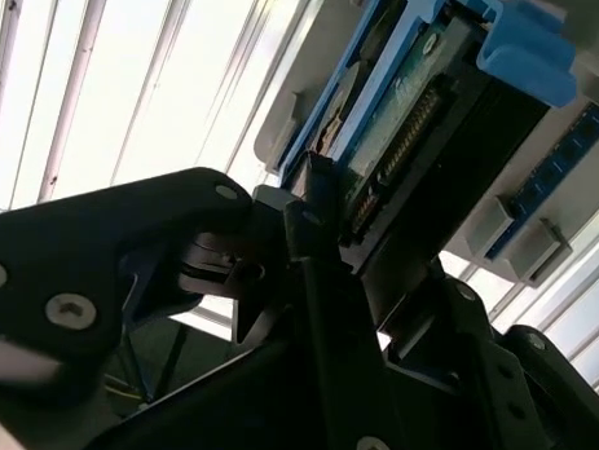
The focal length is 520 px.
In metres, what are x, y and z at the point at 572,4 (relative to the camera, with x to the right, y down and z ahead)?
(0.081, -0.066, 0.149)

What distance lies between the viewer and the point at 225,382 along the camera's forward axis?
2.95 inches

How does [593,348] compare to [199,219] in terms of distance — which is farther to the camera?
[593,348]

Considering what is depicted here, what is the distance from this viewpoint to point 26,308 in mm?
67

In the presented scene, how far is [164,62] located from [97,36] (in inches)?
1.51

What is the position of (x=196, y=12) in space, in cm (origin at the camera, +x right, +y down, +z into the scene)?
(-5.6, -11.5, 28.1)

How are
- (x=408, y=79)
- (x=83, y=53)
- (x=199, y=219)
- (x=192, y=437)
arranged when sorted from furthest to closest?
(x=83, y=53) → (x=408, y=79) → (x=199, y=219) → (x=192, y=437)

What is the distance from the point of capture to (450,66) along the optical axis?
0.10 metres

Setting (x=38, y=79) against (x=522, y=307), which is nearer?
(x=38, y=79)

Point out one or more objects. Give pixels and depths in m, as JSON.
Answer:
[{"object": "disk", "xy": [419, 100], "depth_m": 0.109}]

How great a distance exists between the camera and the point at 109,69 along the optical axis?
0.30 m

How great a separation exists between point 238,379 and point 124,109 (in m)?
0.27

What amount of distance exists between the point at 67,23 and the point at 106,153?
0.08 meters

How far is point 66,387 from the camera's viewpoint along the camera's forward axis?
0.07m

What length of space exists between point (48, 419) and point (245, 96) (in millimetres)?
258

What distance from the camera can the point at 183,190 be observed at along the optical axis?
0.340 ft

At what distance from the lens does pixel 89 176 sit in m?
0.34

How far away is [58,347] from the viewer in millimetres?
64
